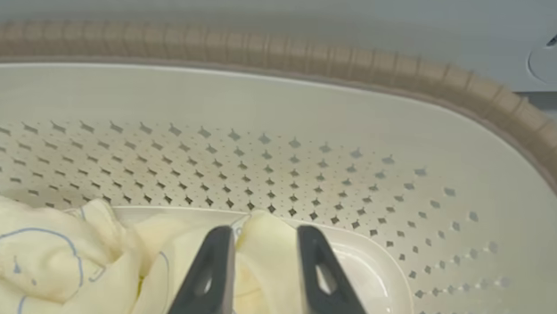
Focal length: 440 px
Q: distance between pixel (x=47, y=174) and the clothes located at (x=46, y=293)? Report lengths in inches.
2.1 inches
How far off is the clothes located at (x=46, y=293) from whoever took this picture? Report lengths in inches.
7.4 inches
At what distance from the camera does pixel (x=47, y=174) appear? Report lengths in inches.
7.7 inches
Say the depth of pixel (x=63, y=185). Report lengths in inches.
7.8 inches
